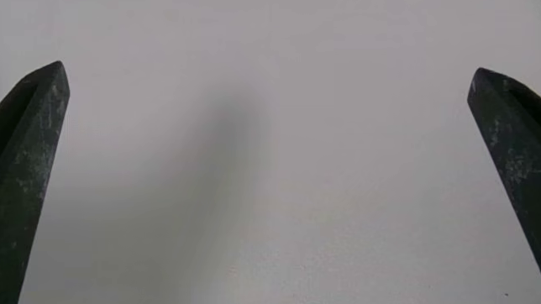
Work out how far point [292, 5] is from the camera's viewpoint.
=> about 9 inches
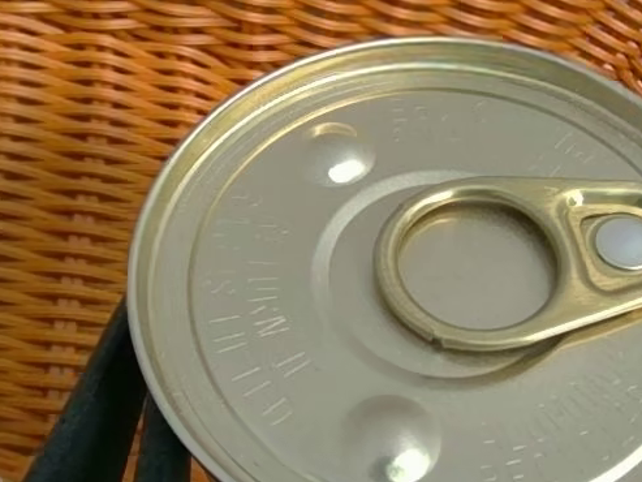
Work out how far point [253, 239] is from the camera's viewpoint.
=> about 4 inches
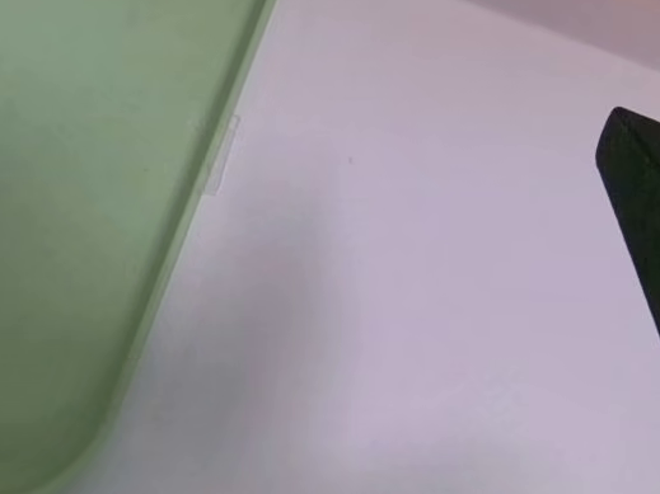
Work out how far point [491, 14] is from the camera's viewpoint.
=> about 12 inches
